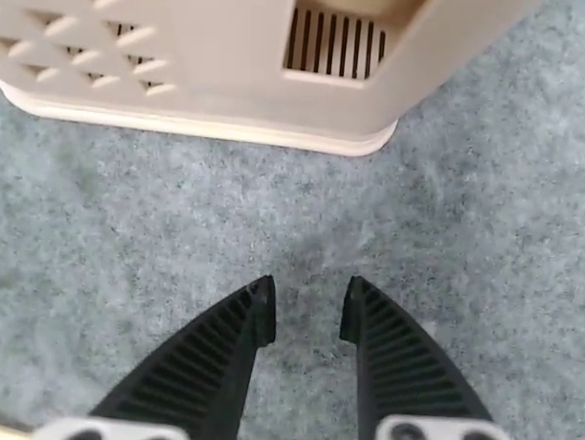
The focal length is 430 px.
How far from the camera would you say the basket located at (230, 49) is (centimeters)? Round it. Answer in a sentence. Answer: Seen from the camera, the basket located at (230, 49) lies at a depth of 9 centimetres.
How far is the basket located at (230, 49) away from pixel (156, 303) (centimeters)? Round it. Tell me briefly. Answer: Straight-line distance, the basket located at (230, 49) to pixel (156, 303): 9 centimetres.
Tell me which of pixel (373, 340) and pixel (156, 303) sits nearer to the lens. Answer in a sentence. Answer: Depth-wise, of pixel (373, 340) and pixel (156, 303), the nearer is pixel (373, 340).
